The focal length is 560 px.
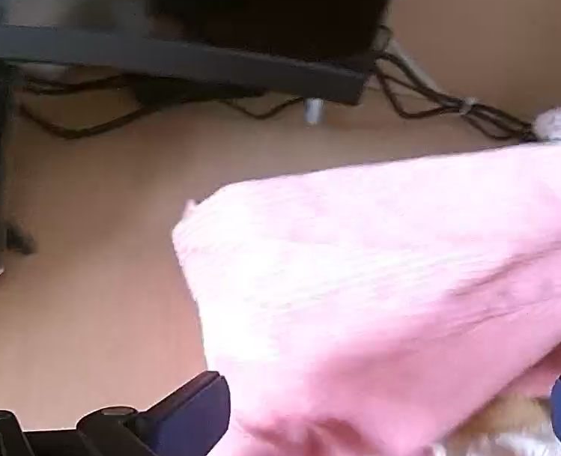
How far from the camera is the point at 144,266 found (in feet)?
0.87

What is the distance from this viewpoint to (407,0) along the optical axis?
42.5 cm

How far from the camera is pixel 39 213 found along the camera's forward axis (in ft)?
0.89

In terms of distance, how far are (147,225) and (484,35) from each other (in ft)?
1.13

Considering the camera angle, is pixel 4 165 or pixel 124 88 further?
pixel 124 88

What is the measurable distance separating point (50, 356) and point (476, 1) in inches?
16.59

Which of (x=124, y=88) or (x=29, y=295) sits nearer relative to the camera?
(x=29, y=295)

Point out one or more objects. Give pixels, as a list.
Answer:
- pink ribbed garment [387,290]

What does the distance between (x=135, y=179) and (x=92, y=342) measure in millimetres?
117

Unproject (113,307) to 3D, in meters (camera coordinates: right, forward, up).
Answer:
(-0.075, 0.241, -0.034)

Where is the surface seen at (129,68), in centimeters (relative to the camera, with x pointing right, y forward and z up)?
(-6.5, 22.6, 6.6)

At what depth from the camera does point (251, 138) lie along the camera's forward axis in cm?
37.8

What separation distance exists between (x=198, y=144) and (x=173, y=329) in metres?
0.15

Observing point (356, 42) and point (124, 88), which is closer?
point (356, 42)

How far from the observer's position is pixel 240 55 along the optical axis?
0.24 metres

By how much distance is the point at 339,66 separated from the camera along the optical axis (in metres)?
0.25

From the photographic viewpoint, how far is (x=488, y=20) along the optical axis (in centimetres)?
45.3

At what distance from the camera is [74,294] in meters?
0.24
